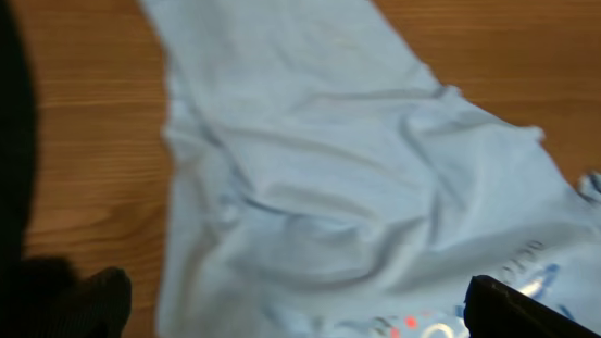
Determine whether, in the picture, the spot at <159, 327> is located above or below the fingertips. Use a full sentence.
In the picture, the spot at <159, 327> is below the fingertips.
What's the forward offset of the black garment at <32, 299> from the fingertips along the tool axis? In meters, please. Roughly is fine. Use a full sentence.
The approach depth from the fingertips to the black garment at <32, 299> is about 0.11 meters.
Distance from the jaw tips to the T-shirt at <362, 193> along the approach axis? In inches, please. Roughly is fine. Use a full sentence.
The T-shirt at <362, 193> lies ahead of the gripper tips, along the gripper axis, by 9 inches.
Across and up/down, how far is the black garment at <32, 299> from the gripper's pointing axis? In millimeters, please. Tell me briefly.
Go 190 millimeters left and 124 millimeters down.
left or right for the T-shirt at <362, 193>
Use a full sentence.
With the gripper as reference, the T-shirt at <362, 193> sits to the right.
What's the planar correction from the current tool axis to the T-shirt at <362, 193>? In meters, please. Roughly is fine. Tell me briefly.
You'd move 0.06 meters right and 0.10 meters down.
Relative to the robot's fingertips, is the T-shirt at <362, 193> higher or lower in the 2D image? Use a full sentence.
The T-shirt at <362, 193> is higher in the 2D image.
